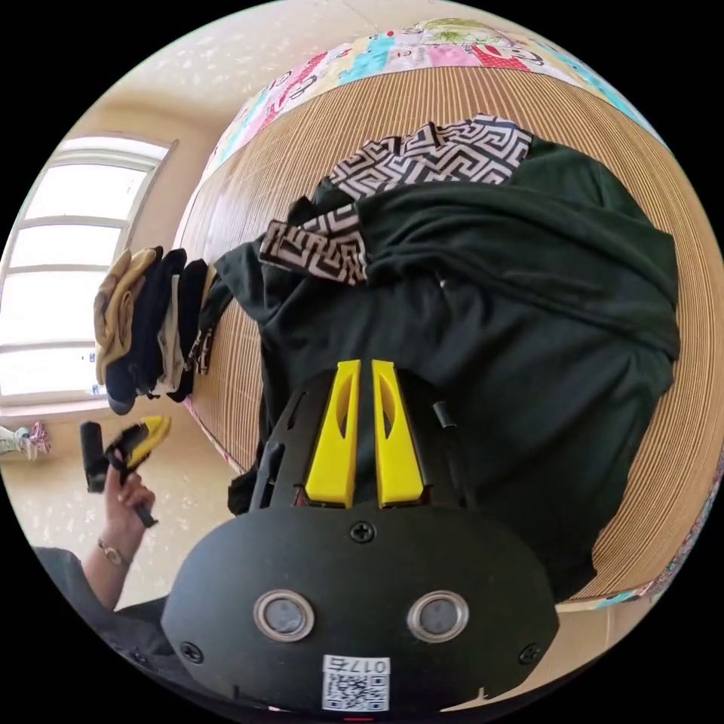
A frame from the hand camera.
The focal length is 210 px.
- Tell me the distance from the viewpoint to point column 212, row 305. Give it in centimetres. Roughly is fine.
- 34 centimetres
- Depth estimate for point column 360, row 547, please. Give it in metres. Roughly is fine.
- 0.04 metres
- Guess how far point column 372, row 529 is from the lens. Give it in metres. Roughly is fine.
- 0.05 metres
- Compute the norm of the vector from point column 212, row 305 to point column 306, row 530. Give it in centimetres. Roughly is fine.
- 44 centimetres
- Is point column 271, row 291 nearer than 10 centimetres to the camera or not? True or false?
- False
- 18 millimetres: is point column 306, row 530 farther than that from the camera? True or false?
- True
